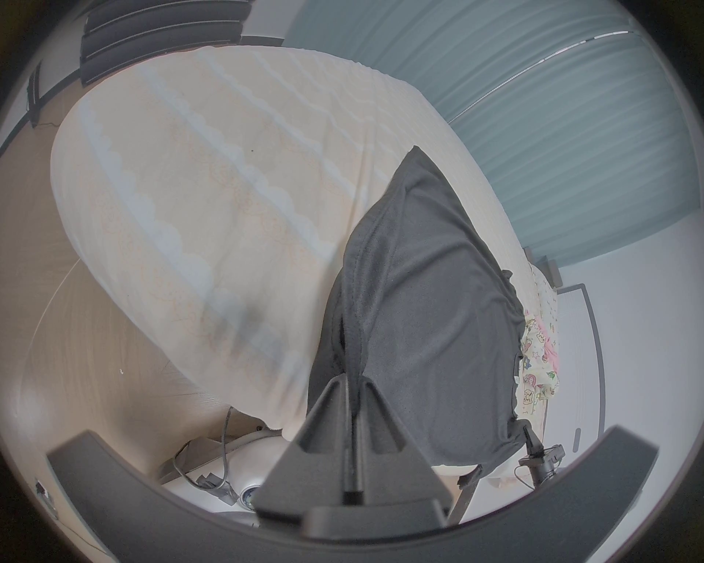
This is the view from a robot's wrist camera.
depth of point x=449, y=263	25.2cm
less depth (point x=201, y=201 vs point x=426, y=386)	point x=201, y=201
depth margin point x=319, y=286 over point x=264, y=283	2.2cm
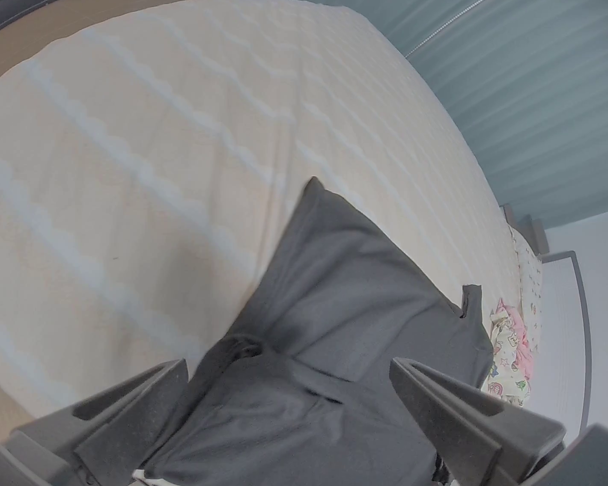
depth of point x=490, y=266	61.0cm
less depth (point x=336, y=124 vs point x=368, y=228)	point x=368, y=228
depth margin point x=417, y=99 over point x=191, y=187	46.8cm
